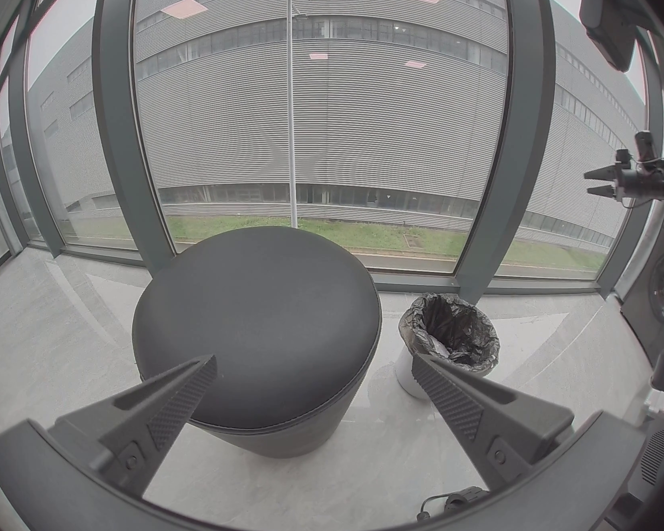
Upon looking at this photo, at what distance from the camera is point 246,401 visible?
13.4cm

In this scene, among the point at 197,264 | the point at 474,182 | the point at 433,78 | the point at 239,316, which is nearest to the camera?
the point at 239,316

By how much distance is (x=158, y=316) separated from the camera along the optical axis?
0.18m

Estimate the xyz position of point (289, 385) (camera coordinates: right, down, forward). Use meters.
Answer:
(-0.032, 0.095, 0.149)

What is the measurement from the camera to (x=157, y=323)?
17.0cm

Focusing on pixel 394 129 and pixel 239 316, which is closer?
pixel 239 316

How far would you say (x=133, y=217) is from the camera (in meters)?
0.63

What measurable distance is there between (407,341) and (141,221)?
1085mm

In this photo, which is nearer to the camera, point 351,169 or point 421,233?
point 351,169

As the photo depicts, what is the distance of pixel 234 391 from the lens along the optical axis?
0.451 ft

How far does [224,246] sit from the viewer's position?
11.27 inches

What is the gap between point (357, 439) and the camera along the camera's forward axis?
0.45m

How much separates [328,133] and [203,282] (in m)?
0.61

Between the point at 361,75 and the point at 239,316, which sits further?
the point at 361,75

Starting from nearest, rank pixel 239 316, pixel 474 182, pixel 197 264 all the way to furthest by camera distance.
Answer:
pixel 239 316
pixel 197 264
pixel 474 182

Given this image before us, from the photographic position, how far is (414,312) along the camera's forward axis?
487 millimetres

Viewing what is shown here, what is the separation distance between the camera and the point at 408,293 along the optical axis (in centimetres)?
89.1

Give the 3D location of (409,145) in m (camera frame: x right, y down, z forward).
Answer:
(0.270, -0.401, 0.621)

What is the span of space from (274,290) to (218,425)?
143 millimetres

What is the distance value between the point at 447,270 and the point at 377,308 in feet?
2.80

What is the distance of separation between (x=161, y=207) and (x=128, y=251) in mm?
485

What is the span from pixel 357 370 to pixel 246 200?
76.8 cm

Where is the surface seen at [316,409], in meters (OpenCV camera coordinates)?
(-0.010, 0.112, 0.144)
